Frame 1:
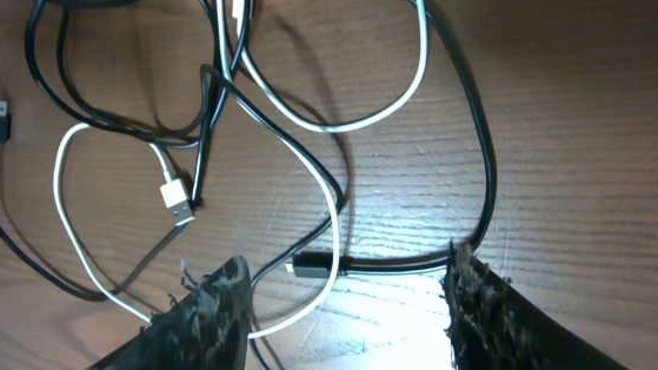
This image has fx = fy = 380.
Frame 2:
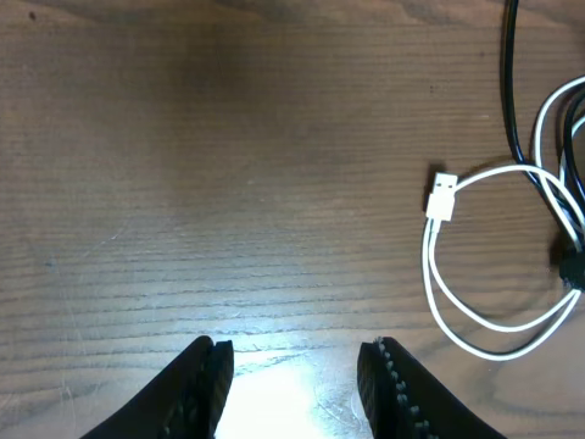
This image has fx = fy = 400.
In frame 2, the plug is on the right.
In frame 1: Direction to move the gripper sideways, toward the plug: left.
